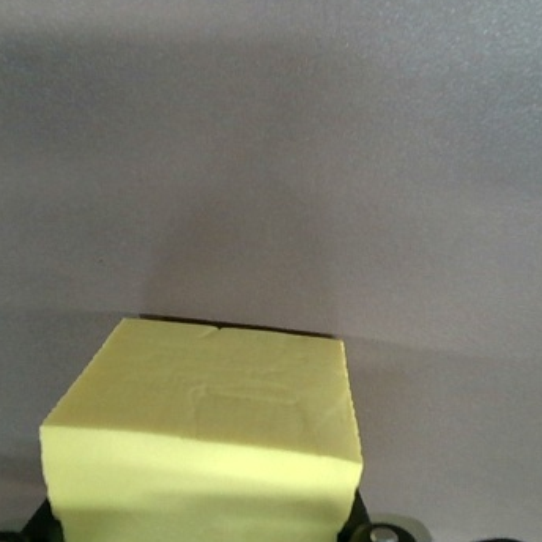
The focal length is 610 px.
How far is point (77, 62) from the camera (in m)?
0.16
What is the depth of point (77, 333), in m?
0.18
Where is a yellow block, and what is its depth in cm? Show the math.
Position in the image: (202, 451)
Opposite edges: (44, 476), (358, 476)
Size in the image = 358 - 44 = 314 px
Actual size ~ 5.9 cm
Distance from the camera = focal length * actual size / size in the image = 610 * 5.9 / 314 = 11.5 cm
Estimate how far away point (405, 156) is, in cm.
15.6
